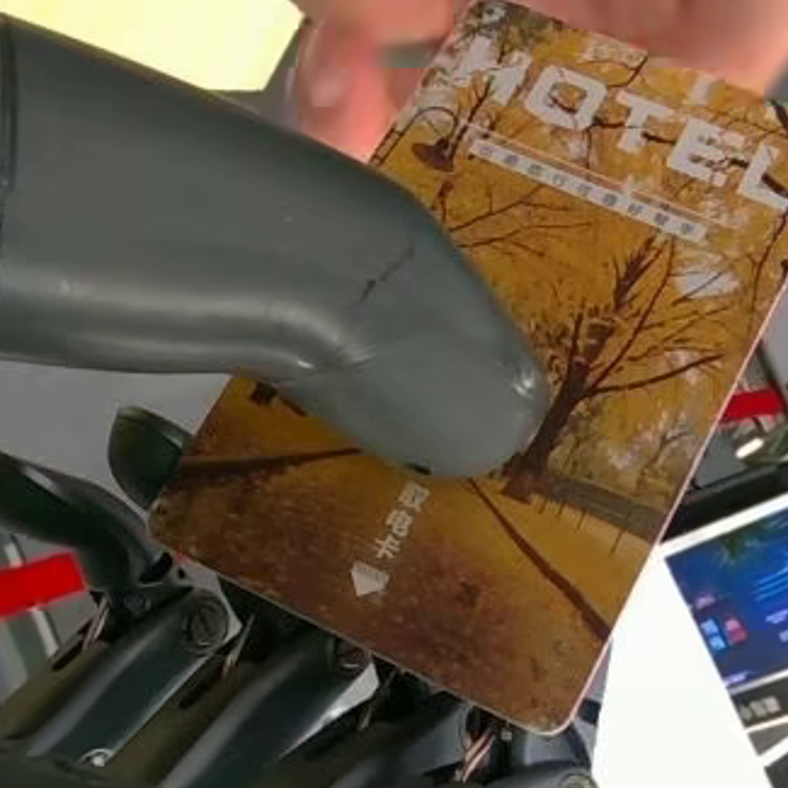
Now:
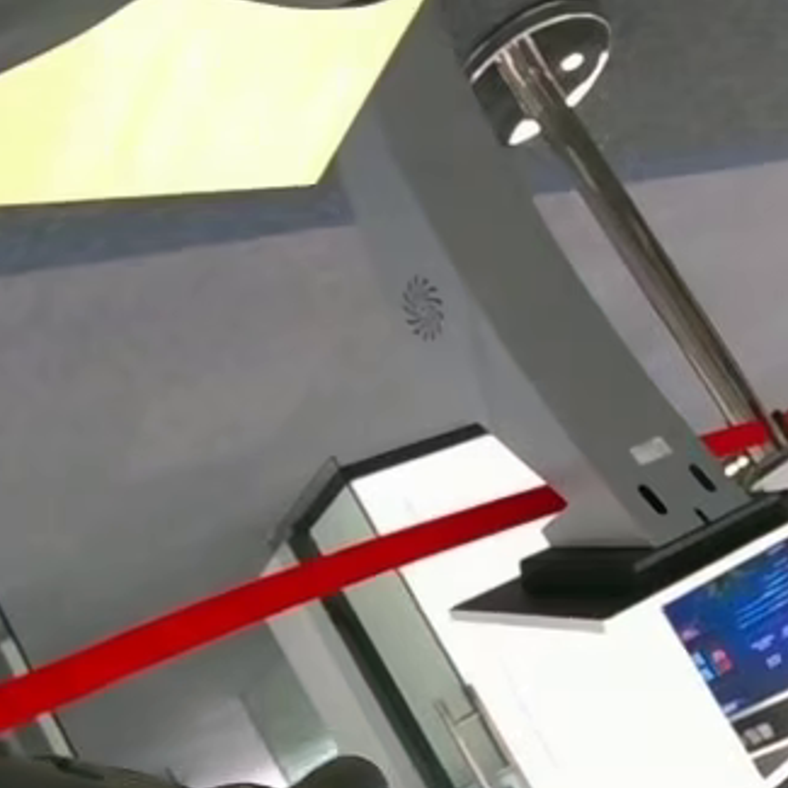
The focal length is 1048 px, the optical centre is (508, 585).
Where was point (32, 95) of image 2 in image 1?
out of view
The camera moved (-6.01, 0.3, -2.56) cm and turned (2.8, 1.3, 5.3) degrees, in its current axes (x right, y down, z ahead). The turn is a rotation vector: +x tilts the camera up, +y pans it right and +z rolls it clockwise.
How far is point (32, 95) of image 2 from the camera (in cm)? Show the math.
In image 1: out of view, so can't triangulate
Estimated depth ≈ 41.0 cm
